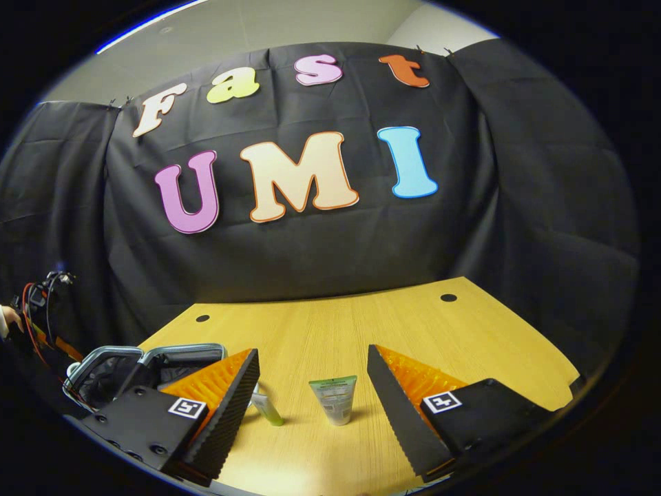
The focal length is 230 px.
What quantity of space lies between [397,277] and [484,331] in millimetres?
390

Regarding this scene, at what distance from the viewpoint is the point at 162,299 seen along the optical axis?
0.734m

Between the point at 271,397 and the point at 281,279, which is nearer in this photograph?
the point at 271,397

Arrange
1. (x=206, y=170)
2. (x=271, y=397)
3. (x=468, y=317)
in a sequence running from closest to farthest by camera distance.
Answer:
(x=271, y=397)
(x=468, y=317)
(x=206, y=170)

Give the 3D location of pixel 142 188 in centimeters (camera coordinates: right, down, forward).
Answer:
(-78.3, -30.0, 64.9)

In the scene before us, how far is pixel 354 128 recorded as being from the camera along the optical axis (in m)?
0.679

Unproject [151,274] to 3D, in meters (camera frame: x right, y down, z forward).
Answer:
(-0.766, 0.123, 0.713)

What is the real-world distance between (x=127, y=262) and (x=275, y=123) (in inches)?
36.83

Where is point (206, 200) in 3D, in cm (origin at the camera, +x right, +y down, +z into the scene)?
(-42.8, -19.4, 66.6)

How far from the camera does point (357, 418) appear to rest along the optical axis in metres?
0.269

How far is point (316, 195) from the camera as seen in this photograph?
27.83 inches

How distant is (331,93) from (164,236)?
36.05 inches

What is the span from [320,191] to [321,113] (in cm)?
34.8

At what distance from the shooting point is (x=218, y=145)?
25.93 inches

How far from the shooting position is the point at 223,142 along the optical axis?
25.94 inches

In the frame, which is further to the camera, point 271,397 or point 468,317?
point 468,317

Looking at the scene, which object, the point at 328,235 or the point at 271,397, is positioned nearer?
the point at 271,397

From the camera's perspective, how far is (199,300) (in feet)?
2.481

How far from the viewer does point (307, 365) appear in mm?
434

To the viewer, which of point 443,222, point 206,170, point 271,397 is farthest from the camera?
point 443,222

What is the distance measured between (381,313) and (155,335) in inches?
30.25

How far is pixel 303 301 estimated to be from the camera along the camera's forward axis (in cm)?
76.2

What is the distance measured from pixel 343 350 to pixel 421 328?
8.48 inches
